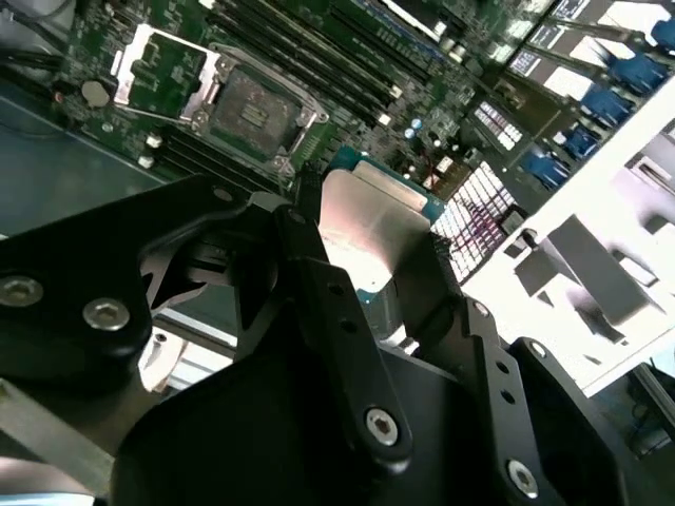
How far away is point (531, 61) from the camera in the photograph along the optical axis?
0.315 metres

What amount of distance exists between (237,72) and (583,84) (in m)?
0.278

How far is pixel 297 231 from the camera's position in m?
0.104

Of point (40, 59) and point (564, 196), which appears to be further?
point (40, 59)

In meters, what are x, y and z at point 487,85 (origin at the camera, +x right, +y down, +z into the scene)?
(0.115, -0.125, 0.315)

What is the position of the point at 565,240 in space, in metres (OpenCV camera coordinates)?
(0.210, -0.009, 0.379)

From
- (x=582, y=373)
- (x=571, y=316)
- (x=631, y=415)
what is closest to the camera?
(x=571, y=316)

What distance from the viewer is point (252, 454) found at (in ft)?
0.193

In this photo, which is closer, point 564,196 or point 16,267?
point 16,267

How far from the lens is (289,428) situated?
6.5cm

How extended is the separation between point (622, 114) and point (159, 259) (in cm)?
22.6

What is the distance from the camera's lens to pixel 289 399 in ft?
0.228

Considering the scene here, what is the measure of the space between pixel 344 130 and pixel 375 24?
0.080m

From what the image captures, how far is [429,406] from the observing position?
0.078 meters

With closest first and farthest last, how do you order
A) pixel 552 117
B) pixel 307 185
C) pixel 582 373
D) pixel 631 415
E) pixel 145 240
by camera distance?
pixel 145 240
pixel 307 185
pixel 552 117
pixel 582 373
pixel 631 415

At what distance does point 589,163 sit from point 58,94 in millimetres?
367

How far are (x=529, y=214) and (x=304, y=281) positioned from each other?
19.3 cm

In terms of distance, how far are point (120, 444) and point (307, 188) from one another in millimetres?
90

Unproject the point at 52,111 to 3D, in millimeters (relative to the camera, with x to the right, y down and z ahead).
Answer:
(-231, -114, 337)

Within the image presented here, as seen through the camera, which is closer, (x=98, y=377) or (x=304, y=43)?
(x=98, y=377)

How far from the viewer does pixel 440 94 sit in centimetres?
32.7

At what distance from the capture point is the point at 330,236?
14.9 centimetres

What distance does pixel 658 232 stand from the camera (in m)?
0.393
